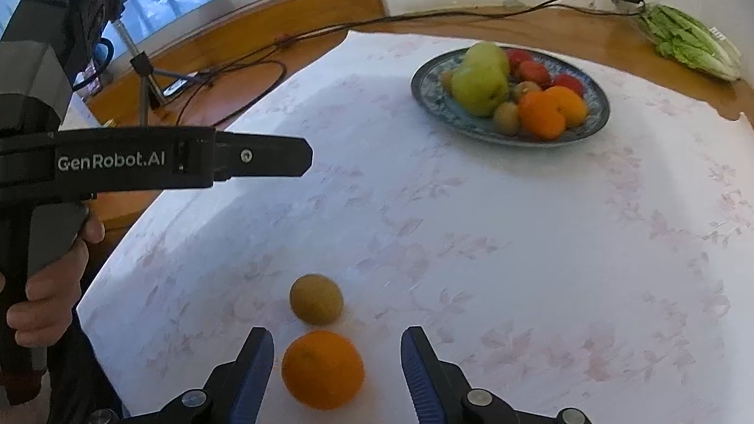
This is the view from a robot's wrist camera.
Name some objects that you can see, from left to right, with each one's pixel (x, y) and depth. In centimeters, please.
1. black tripod: [152, 96], 51.9 cm
2. orange fruit: [322, 370], 12.6 cm
3. blue patterned plate: [427, 89], 25.9 cm
4. green pear: [480, 89], 20.0 cm
5. green pear: [482, 52], 21.9 cm
6. red fruit: [515, 57], 22.9 cm
7. red fruit: [535, 72], 20.8 cm
8. orange fruit: [539, 114], 17.0 cm
9. red fruit: [569, 81], 18.8 cm
10. orange fruit: [571, 105], 17.6 cm

